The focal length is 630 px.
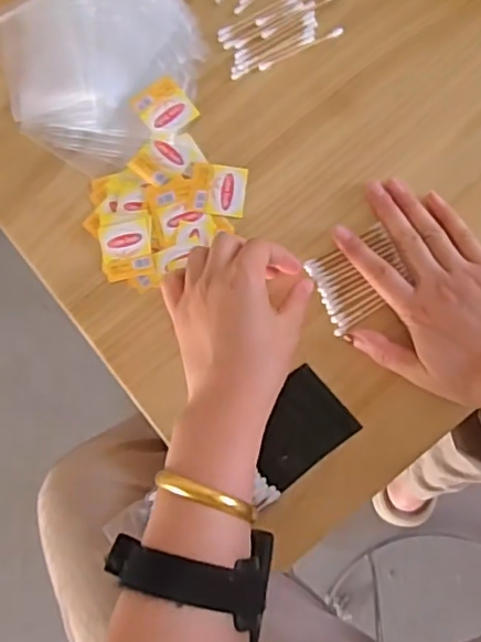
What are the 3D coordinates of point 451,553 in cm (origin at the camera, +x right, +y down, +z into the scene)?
(30.9, 33.4, 93.0)

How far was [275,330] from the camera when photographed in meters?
0.419

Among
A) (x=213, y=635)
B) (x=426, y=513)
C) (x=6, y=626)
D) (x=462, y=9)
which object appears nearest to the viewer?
(x=213, y=635)

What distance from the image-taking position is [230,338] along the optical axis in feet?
1.335

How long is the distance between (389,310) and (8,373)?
2.537 feet

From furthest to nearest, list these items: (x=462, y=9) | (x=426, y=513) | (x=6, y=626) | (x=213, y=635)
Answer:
(x=6, y=626), (x=426, y=513), (x=462, y=9), (x=213, y=635)

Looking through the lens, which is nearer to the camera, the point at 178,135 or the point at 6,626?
the point at 178,135

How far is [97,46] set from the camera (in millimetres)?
492

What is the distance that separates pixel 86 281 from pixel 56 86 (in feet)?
0.524

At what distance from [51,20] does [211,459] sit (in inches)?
14.77

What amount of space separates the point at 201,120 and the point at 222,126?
1.7 cm

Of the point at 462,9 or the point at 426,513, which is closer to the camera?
the point at 462,9

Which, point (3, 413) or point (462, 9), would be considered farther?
point (3, 413)

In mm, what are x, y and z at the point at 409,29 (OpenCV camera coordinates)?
(132, -228, 465)

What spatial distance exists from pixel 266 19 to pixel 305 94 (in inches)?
2.65

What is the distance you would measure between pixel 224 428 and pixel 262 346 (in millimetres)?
57

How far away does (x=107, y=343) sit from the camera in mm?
510

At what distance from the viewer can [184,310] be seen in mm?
437

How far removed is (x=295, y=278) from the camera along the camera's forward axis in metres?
0.464

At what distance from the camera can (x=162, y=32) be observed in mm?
487

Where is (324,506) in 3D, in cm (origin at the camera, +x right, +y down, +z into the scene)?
(6.3, 13.5, 47.2)

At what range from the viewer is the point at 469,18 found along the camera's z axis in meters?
0.456

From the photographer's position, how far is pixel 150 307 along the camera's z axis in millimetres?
510
